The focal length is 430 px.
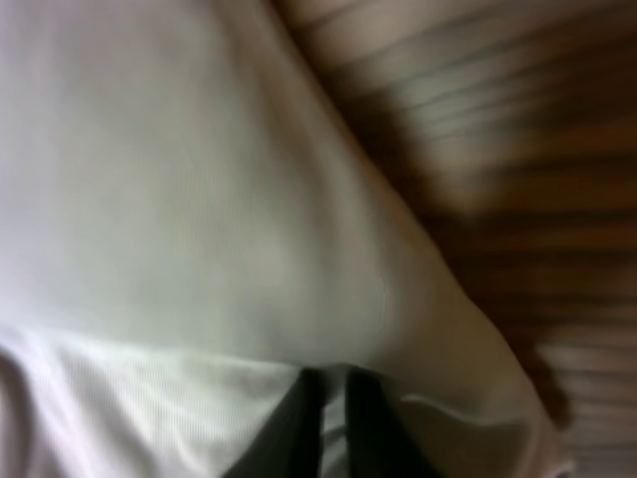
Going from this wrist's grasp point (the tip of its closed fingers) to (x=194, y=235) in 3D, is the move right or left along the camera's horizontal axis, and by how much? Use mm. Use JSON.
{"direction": "left", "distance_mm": 32}

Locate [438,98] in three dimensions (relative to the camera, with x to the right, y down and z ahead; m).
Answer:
(0.022, -0.026, 0.078)

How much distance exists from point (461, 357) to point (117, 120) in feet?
0.307

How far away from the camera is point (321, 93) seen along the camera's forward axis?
0.085m

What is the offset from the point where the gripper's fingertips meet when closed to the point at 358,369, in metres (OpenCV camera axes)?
(0.006, -0.005, 0.002)

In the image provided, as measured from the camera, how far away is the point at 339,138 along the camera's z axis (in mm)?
86

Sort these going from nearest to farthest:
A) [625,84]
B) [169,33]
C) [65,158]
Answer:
[625,84]
[169,33]
[65,158]

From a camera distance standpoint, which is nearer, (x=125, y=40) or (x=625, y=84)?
(x=625, y=84)

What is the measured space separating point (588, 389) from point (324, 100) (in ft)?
0.270

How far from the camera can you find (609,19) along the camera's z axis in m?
0.065

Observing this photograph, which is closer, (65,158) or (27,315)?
(65,158)

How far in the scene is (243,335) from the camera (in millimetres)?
108

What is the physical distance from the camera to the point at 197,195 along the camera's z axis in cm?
9.9

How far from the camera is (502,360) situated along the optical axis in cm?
9.1

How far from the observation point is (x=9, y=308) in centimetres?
14.0

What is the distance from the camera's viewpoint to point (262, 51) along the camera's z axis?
0.277ft

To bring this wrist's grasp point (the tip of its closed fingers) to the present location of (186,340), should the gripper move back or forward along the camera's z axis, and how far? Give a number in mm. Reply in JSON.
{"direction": "forward", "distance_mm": 22}

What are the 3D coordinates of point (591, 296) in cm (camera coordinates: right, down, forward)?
(5.3, 1.1, 8.2)

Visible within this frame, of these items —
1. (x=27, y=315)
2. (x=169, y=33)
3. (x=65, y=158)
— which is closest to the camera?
(x=169, y=33)

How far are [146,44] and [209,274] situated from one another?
52 millimetres

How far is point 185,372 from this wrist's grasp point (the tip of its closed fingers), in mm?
49

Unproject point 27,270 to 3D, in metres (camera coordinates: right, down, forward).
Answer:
(-0.086, 0.009, 0.130)

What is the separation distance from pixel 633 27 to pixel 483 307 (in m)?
0.056

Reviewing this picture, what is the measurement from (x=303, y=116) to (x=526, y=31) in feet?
0.138

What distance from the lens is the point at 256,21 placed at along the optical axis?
0.083 meters

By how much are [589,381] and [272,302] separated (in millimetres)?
71
